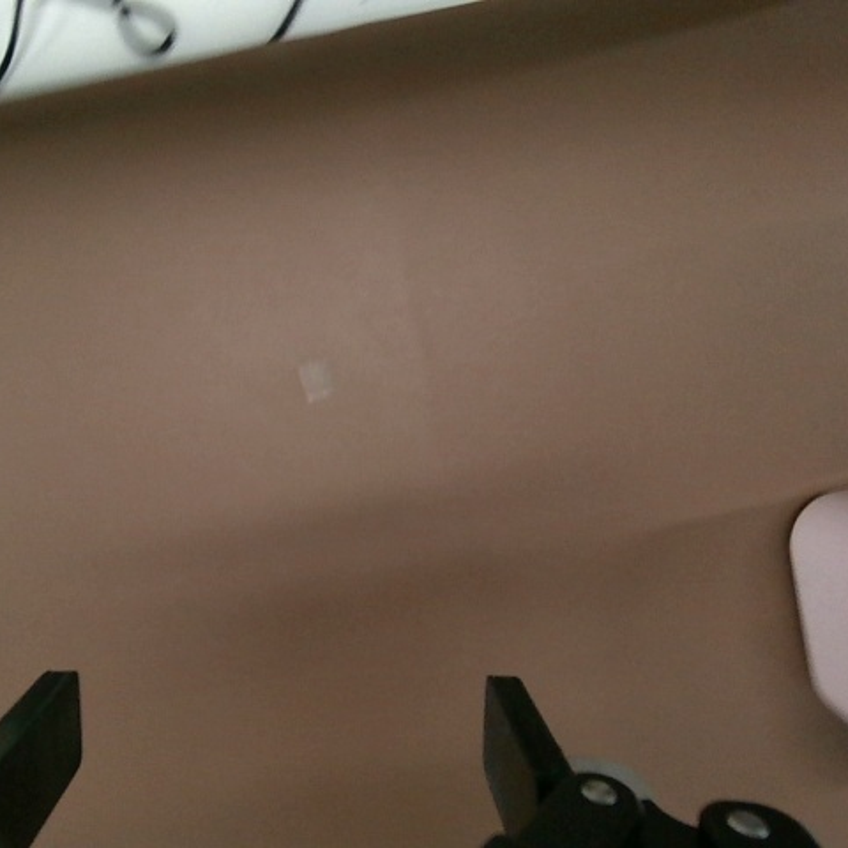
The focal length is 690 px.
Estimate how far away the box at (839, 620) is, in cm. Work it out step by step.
True span ≈ 17.7 cm
Edges: (839, 492), (839, 716)
Span in the image = 716 - 492 = 224 px
Depth = focal length · true span / span in the image = 690 · 17.7 / 224 = 54.5 cm
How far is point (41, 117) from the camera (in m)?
0.56
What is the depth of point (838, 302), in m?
0.56
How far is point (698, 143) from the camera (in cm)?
55.1
